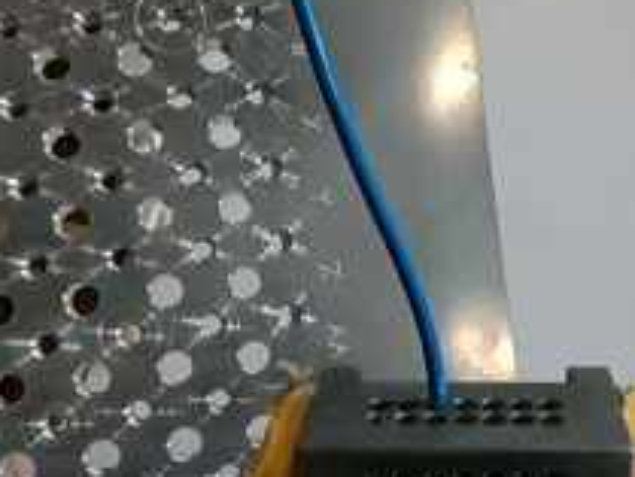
A string stretched from point x=95, y=347 to point x=560, y=174 would measure 13.9 cm.
A string stretched from point x=590, y=34 to point x=360, y=205 would measure 9.1 cm.
A string stretched from point x=414, y=13 to point x=566, y=277 would measure 8.8 cm.
Seen from the camera, point x=560, y=174 lies at a depth of 26.8 cm.
